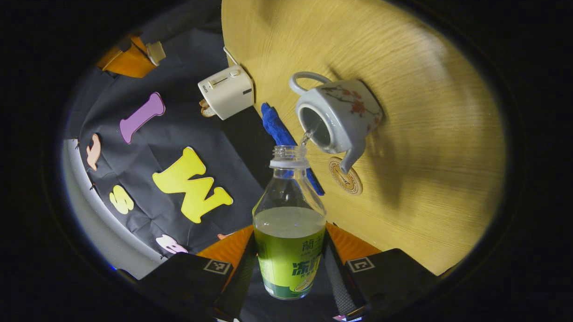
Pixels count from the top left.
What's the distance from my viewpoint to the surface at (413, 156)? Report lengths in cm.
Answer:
Maybe 9.6 centimetres.
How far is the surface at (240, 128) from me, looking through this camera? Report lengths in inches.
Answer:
That's 22.5 inches.
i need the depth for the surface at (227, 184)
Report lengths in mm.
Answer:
Around 582 millimetres.
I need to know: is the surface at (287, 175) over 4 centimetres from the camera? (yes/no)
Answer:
Yes
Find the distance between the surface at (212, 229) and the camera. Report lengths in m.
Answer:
I'd say 0.600 metres.
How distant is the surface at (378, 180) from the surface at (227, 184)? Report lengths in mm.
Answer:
That's roughly 564 millimetres.
